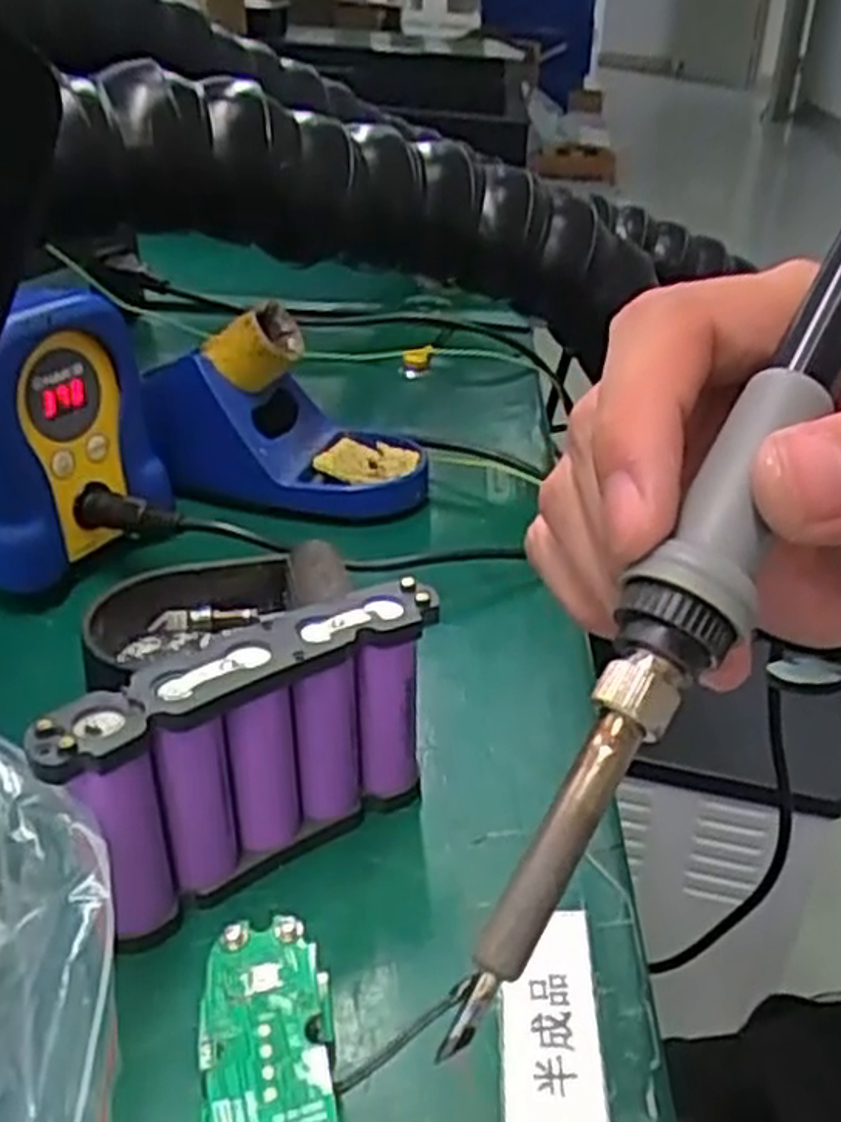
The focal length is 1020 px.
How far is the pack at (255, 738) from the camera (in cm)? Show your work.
Edges: (42, 780), (420, 582)
Physical size ≈ 12.7 cm
Size in pixels = √((420 - 42)² + (780 - 582)²) = 427 px
Depth = focal length · physical size / size in pixels = 1020 · 12.7 / 427 = 30.3 cm
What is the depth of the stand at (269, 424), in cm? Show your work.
Edges: (156, 447), (420, 449)
Physical size ≈ 13.2 cm
Size in pixels = √((420 - 156)² + (449 - 447)²) = 264 px
Depth = focal length · physical size / size in pixels = 1020 · 13.2 / 264 = 51.0 cm
